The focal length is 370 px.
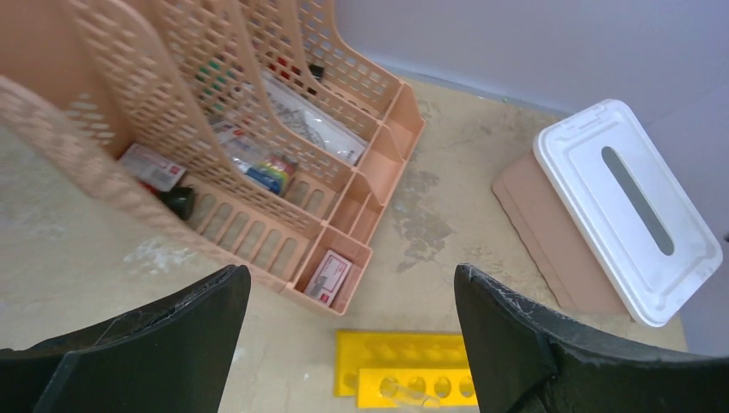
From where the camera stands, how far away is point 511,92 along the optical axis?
0.709m

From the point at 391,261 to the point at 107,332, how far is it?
18.22 inches

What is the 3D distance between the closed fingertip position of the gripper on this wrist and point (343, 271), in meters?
0.343

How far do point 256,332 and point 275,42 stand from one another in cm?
35.0

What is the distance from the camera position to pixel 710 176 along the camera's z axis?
2.255ft

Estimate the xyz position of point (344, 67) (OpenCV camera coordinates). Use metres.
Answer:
(-0.038, -0.209, 0.540)

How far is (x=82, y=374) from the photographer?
61mm

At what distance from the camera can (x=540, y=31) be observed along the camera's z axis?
0.570 m

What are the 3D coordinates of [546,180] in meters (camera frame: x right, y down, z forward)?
(0.240, -0.041, 0.501)

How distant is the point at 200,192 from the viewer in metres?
0.468

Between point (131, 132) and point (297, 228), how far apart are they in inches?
8.77

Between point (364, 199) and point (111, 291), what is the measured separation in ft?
1.040

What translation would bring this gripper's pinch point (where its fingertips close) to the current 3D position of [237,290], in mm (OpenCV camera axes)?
(-40, 4, -15)

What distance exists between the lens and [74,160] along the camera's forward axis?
0.934ft

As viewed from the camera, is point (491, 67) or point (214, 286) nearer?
point (214, 286)

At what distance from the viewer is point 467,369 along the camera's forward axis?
1.386 ft

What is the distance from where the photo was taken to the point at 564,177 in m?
0.474

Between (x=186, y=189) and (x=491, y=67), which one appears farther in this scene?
(x=491, y=67)

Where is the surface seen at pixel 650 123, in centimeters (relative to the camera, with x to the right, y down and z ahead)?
(62.0, -19.1, 80.8)

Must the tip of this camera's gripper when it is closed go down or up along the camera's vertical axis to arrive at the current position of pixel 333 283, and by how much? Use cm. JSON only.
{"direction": "down", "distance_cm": 6.9}

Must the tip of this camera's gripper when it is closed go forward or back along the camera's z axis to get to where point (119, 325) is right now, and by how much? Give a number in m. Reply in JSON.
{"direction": "back", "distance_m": 0.065}

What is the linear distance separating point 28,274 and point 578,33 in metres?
0.796

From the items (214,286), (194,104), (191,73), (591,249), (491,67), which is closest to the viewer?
(214,286)

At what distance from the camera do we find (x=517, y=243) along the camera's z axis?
0.611 metres

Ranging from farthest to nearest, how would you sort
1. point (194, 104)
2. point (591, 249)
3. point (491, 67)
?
point (491, 67) → point (591, 249) → point (194, 104)

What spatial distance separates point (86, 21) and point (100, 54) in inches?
1.61

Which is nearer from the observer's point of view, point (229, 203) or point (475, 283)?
point (475, 283)
